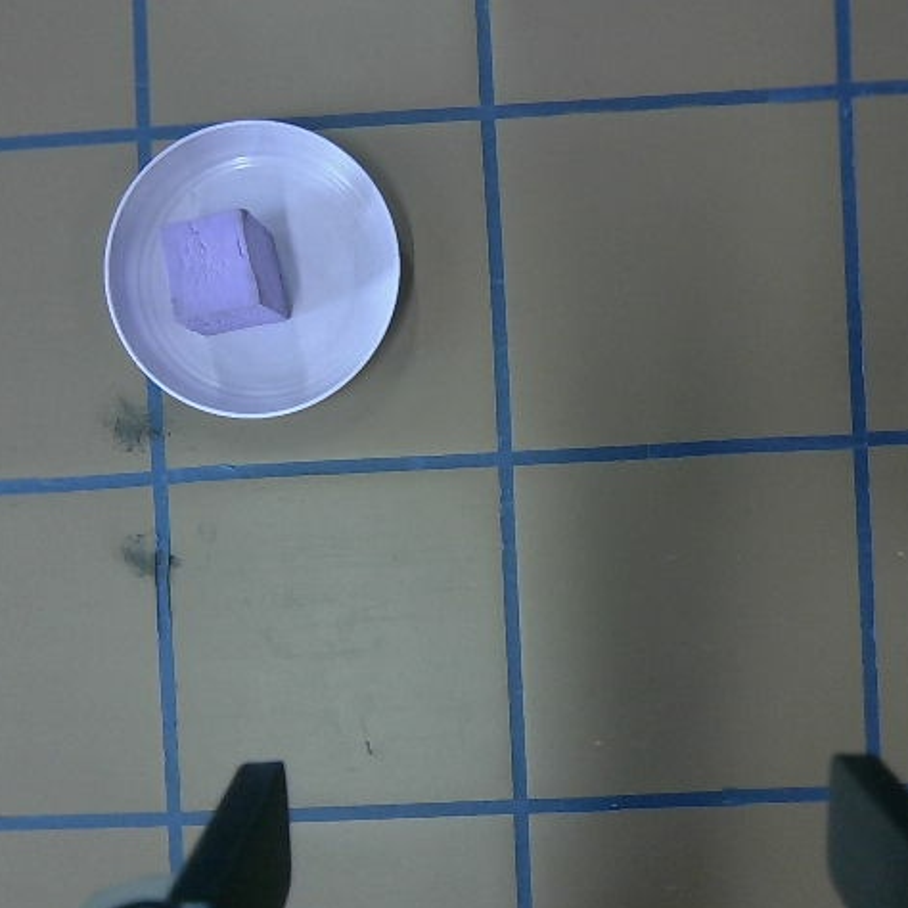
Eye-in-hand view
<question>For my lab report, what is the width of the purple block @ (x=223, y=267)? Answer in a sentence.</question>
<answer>The physical width of the purple block @ (x=223, y=267) comes out to 0.074 m.</answer>
